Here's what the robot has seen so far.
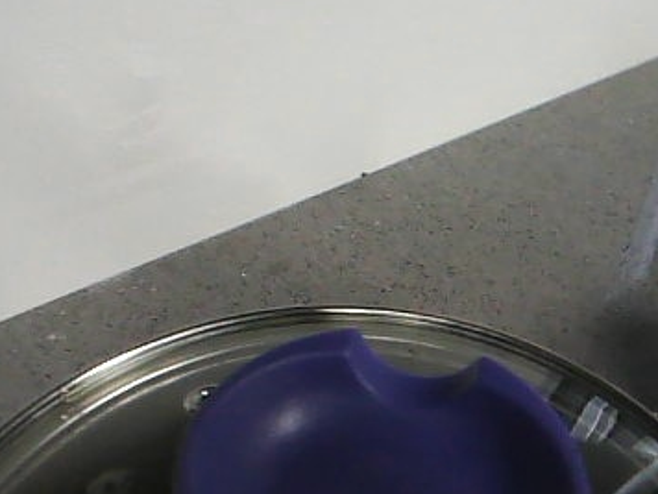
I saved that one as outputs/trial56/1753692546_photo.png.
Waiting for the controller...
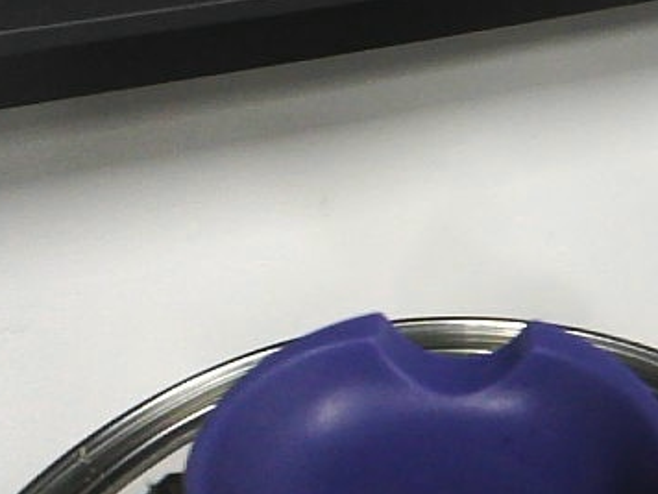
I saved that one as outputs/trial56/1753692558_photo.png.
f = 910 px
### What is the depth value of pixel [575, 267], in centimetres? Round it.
42 centimeters

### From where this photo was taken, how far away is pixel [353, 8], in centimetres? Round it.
28 centimeters

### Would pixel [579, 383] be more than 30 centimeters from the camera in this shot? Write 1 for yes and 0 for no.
0

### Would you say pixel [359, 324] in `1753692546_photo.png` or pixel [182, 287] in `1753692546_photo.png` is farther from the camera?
pixel [182, 287] in `1753692546_photo.png`

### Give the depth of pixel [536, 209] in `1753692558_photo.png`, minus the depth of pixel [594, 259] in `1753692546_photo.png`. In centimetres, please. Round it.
-8 centimeters

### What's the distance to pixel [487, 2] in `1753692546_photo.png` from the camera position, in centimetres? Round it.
52 centimeters

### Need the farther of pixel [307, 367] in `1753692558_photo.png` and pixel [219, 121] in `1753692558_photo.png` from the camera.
pixel [219, 121] in `1753692558_photo.png`

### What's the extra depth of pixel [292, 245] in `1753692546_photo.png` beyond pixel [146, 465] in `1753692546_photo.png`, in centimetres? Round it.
29 centimeters

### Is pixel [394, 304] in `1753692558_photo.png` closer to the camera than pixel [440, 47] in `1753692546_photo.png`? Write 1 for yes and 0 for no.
1

